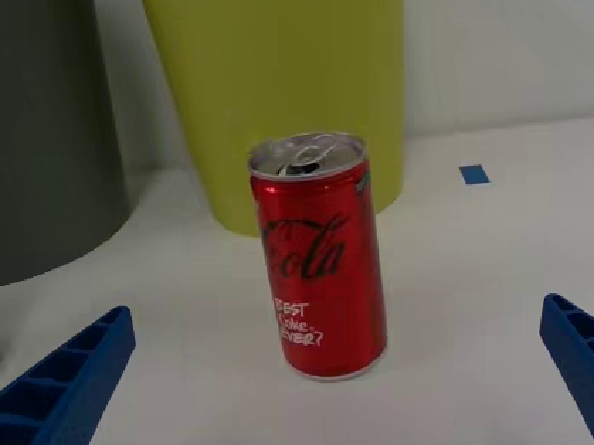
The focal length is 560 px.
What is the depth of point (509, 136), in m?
0.523
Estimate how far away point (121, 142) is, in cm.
54.9
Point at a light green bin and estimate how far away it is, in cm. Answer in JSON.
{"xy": [271, 37], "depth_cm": 33.1}
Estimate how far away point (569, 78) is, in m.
0.538
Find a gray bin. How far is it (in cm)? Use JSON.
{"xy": [47, 99], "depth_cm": 35.9}
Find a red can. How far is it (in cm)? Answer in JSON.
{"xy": [319, 254], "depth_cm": 22.6}
